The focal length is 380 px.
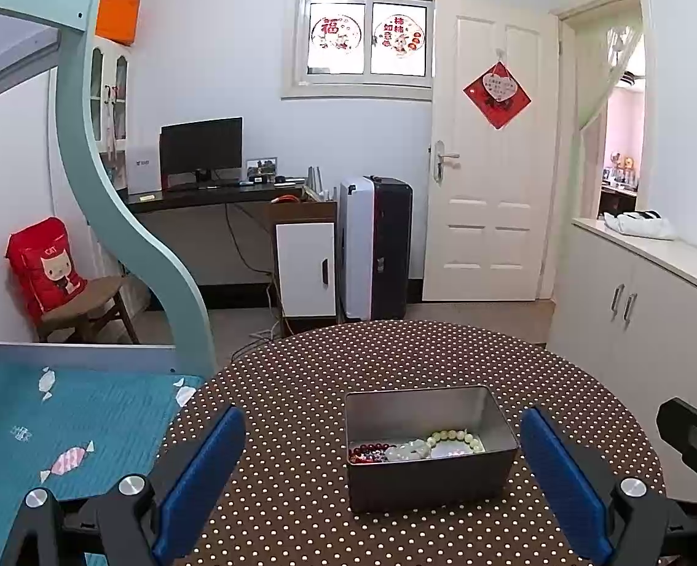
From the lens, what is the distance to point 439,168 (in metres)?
2.137

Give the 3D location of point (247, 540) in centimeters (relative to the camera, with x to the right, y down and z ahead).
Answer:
(-9.2, 21.5, 25.8)

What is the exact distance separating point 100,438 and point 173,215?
1.812 metres

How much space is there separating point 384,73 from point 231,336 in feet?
6.091

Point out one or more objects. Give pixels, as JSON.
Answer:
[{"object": "grey rectangular metal tin", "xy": [431, 451]}]

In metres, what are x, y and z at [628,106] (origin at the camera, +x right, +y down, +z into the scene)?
(3.380, -2.291, 3.343)

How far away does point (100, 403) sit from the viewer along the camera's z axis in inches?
31.22

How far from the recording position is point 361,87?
6.786 ft

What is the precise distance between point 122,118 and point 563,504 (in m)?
2.575

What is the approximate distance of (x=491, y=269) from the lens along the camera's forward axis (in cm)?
236.4

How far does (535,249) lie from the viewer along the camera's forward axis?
2317mm

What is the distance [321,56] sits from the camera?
2.096m

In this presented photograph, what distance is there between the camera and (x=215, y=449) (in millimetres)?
97

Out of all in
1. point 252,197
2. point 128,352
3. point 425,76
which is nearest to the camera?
point 128,352

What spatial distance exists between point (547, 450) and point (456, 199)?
226.8 centimetres

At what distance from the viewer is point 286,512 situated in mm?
289

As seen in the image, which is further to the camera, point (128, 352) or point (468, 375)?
point (128, 352)

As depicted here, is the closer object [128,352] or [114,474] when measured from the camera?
[114,474]
